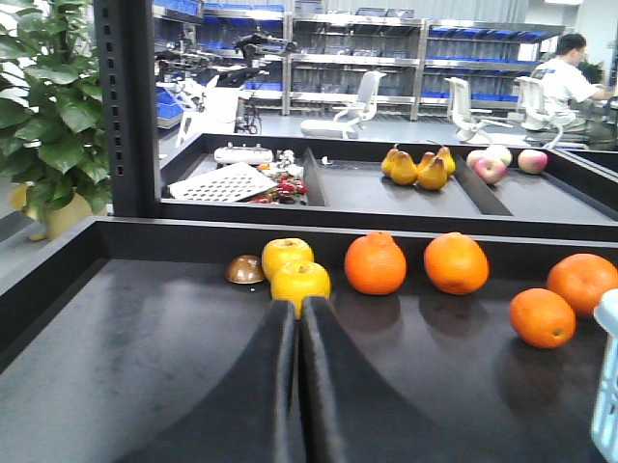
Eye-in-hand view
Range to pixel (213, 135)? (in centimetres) ~153.7cm
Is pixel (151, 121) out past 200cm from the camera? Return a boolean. False
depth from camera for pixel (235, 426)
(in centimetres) ~6.5cm
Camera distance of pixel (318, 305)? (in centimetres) ~11.1cm
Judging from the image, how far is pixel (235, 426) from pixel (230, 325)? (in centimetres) ~59.9cm
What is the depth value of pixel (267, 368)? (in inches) ~3.3in
